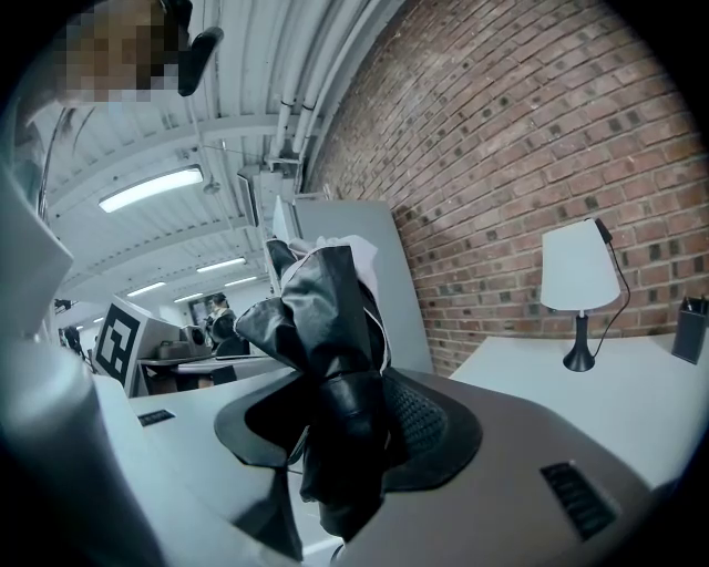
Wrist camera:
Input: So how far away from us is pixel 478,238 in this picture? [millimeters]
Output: From the lens, pixel 478,238 is about 548 millimetres away.
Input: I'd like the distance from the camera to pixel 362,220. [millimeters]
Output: The z-distance from the camera to pixel 362,220 is 735 millimetres.
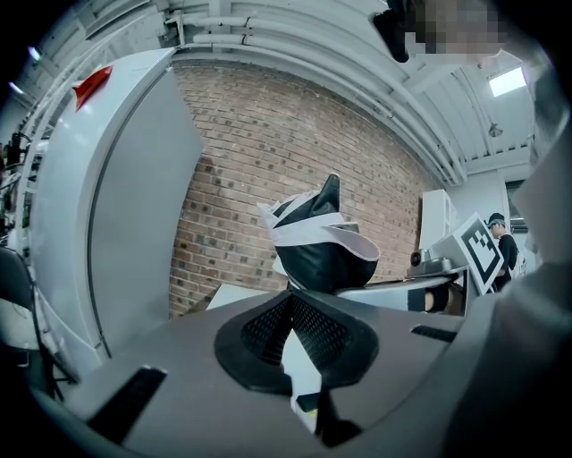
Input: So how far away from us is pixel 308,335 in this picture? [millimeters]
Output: From the lens, pixel 308,335 is about 83 millimetres away.
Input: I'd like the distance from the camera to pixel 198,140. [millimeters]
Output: The z-distance from the camera to pixel 198,140 is 552 millimetres.
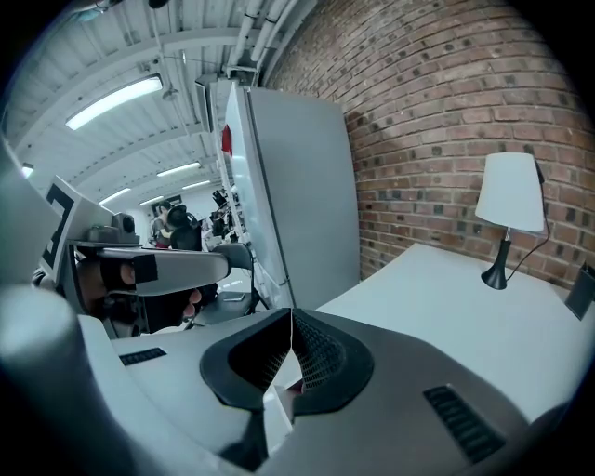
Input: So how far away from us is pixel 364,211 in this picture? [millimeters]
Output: From the lens, pixel 364,211 is about 778 millimetres away.
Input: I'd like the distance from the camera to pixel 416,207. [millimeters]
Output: The z-distance from the camera to pixel 416,207 is 511 millimetres.
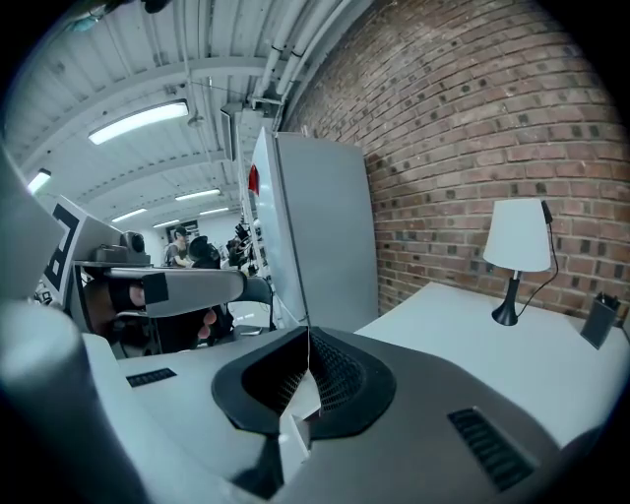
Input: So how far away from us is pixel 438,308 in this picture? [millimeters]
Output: From the lens, pixel 438,308 is about 434 millimetres away.
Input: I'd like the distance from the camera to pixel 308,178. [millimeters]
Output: The z-distance from the camera to pixel 308,178 is 605 millimetres.
